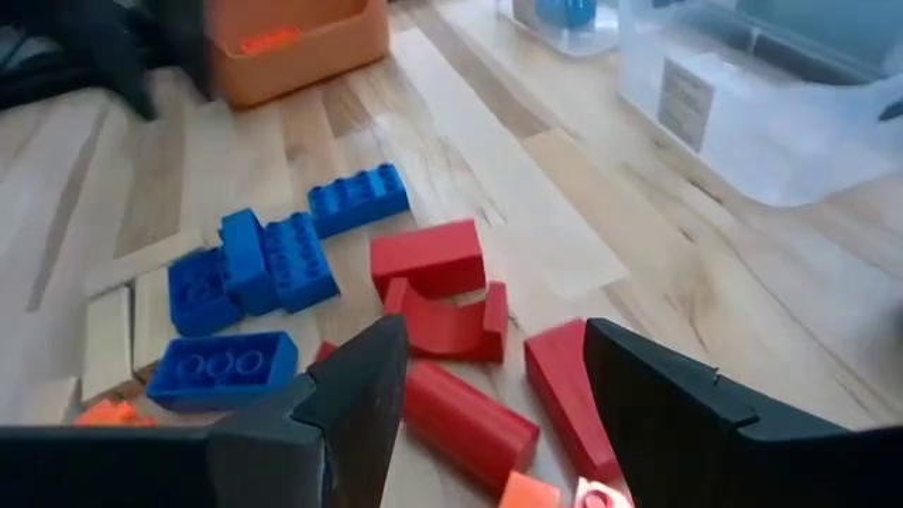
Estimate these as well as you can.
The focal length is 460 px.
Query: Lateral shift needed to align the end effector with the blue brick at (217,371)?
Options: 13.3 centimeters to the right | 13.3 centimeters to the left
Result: 13.3 centimeters to the left
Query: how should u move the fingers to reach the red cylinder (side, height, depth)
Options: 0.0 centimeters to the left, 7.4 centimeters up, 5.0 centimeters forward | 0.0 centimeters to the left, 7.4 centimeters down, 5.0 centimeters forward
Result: 0.0 centimeters to the left, 7.4 centimeters down, 5.0 centimeters forward
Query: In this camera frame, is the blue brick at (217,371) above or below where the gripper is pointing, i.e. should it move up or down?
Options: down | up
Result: down
